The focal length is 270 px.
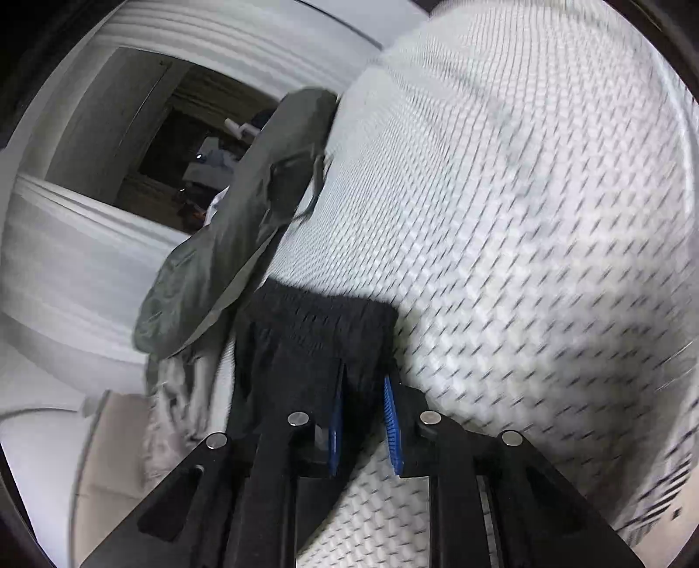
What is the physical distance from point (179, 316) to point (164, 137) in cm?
372.2

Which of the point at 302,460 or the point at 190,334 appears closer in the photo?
the point at 302,460

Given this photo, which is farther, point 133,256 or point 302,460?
point 133,256

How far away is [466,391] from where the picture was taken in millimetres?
103

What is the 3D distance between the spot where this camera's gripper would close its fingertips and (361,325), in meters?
0.023

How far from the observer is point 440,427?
0.071 metres

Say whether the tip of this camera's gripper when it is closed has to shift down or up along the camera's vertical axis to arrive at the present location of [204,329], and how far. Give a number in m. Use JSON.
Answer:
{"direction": "down", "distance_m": 0.063}

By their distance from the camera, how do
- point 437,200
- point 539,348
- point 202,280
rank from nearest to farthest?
point 539,348, point 437,200, point 202,280

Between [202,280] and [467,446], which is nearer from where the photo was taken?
[467,446]

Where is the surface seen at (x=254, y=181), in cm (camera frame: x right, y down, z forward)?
(-21.9, -23.5, 49.8)

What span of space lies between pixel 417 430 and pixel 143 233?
212.2 centimetres

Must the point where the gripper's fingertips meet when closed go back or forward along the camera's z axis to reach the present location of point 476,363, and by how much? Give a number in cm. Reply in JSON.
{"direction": "back", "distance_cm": 2.4}

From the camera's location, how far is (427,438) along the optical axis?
7.1 cm

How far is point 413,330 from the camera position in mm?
147

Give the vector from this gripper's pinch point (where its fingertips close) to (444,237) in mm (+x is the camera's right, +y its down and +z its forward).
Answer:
(51, -70, 23)

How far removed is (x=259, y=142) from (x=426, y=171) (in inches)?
20.16

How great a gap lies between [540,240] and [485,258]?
0.031 metres

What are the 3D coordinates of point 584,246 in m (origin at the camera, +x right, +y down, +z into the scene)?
(0.090, -0.018, 0.076)

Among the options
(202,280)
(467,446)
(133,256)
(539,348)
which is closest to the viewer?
(467,446)

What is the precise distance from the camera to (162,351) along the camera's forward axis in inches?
26.11

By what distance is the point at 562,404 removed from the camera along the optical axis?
66 millimetres

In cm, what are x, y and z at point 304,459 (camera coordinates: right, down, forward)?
(-1.5, 4.8, 6.5)

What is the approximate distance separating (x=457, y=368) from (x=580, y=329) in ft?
0.191

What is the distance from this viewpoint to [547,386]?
0.074 metres

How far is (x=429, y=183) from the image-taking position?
0.608 feet

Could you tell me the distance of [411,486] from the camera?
0.324ft

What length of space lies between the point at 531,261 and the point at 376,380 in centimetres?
9.1
